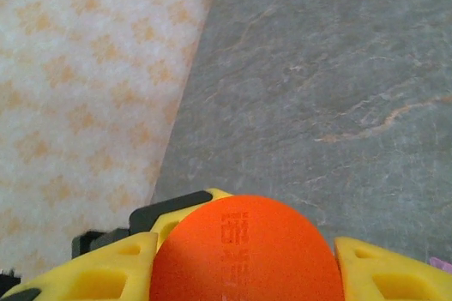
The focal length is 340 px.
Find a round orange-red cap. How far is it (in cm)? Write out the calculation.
Location: (245, 267)
Endpoints: (153, 265), (336, 265)
Size in the image = 336 − 153 = 183 px
Actual size ≈ 4.1 cm
Distance from the camera = focal length × actual size ÷ size in the image = 340 × 4.1 ÷ 183 = 7.6 cm
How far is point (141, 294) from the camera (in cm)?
6.1
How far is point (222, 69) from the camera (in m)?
0.622
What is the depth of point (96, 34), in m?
0.644
